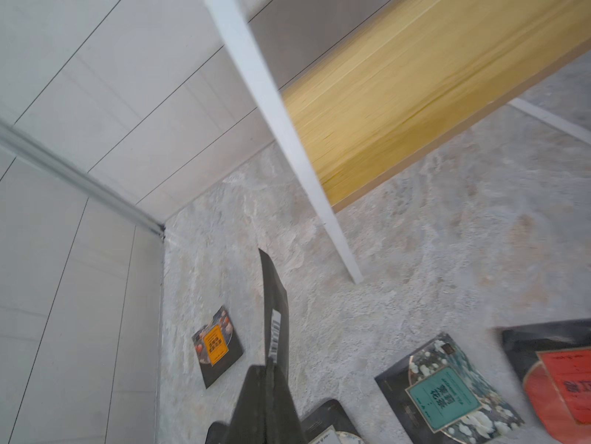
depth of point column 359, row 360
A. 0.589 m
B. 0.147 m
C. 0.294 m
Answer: C
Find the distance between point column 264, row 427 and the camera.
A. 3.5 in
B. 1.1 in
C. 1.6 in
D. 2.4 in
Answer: D
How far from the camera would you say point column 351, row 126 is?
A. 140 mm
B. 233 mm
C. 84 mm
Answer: B
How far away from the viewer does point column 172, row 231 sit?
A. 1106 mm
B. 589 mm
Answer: B
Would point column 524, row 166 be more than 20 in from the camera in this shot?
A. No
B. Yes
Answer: A
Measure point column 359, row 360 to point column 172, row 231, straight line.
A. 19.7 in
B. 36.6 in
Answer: A
